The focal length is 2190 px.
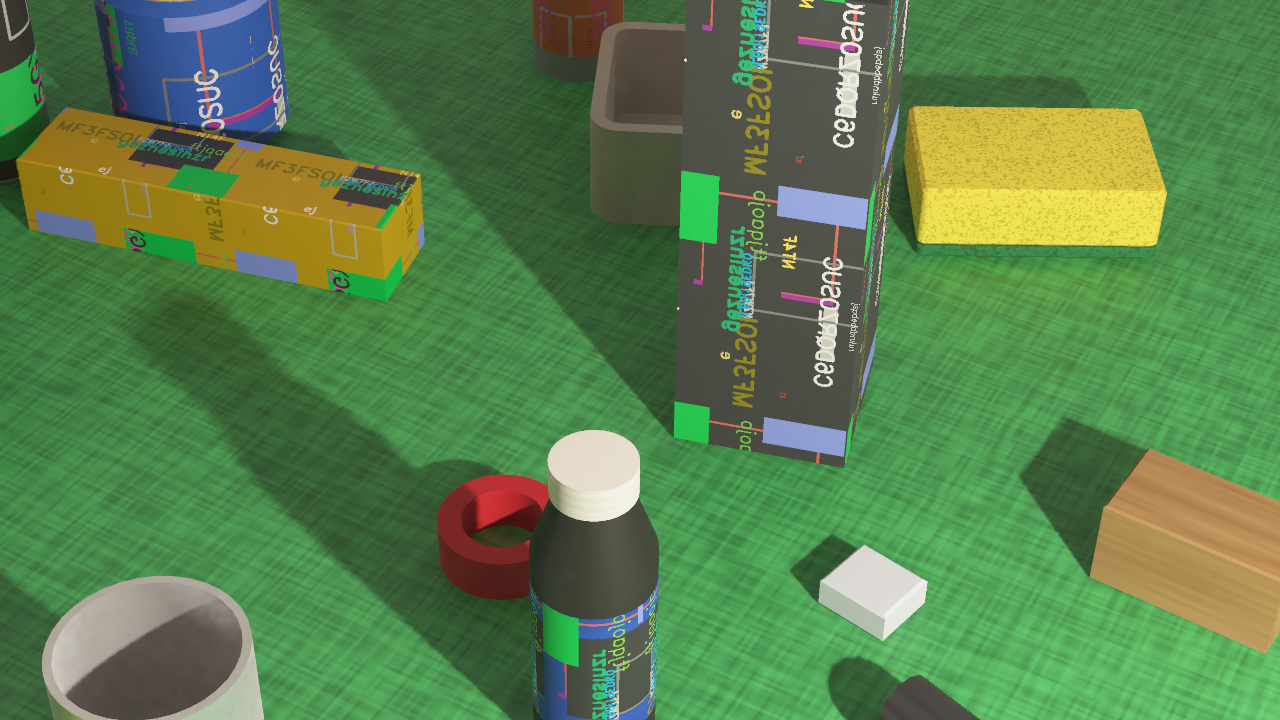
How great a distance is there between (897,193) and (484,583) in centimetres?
32.8

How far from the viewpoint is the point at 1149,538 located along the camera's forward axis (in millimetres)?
819

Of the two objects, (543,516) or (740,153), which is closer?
(543,516)

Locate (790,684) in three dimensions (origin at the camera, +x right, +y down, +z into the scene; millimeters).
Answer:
(55, 119, 803)

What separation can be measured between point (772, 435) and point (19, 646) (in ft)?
1.00

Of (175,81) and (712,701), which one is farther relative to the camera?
(175,81)

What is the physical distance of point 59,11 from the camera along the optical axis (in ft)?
3.84

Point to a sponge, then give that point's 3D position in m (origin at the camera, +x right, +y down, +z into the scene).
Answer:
(1032, 182), at (0.178, -0.081, 0.991)

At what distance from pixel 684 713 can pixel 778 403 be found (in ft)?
0.49

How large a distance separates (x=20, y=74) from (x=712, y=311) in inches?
14.54

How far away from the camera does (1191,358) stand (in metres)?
0.95

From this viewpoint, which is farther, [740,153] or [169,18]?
[169,18]

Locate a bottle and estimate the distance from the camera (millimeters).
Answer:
[594,585], 715 millimeters

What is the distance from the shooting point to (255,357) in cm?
94.7

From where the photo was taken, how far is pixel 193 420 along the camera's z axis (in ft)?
3.00

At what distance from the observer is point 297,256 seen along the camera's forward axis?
3.202ft

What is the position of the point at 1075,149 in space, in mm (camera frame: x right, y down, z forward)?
(202, -98, 1013)

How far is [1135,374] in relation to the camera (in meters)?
0.94

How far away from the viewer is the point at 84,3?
46.36 inches
